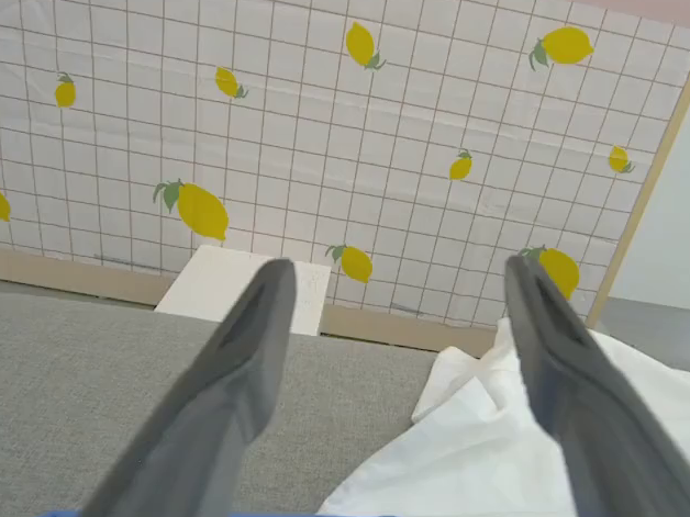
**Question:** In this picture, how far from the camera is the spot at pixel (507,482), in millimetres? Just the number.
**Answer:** 256

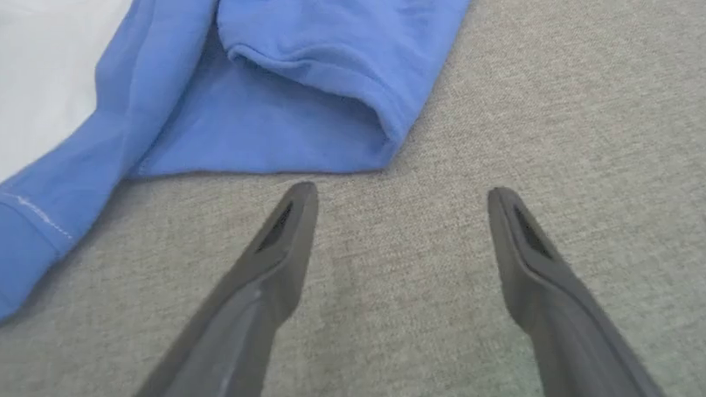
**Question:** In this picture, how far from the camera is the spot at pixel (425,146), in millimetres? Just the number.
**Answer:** 135

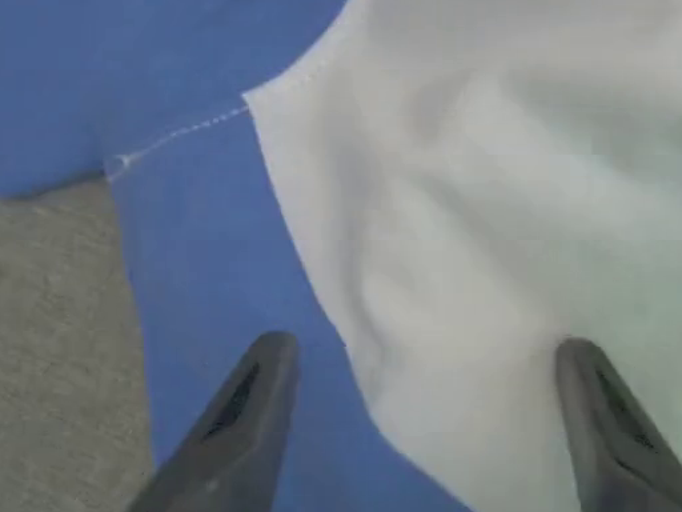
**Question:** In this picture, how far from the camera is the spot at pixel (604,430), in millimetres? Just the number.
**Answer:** 82

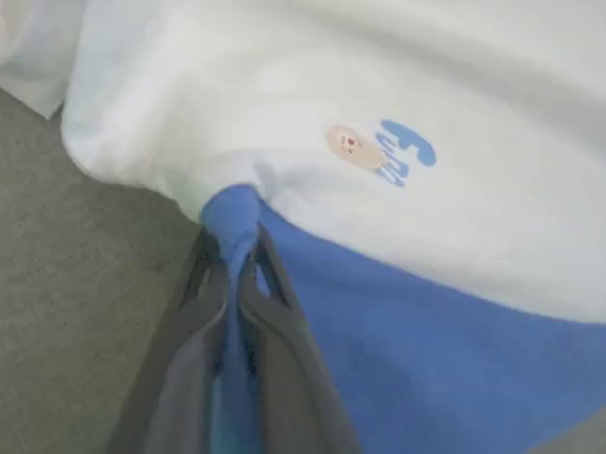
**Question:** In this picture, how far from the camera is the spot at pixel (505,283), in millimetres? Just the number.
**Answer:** 176

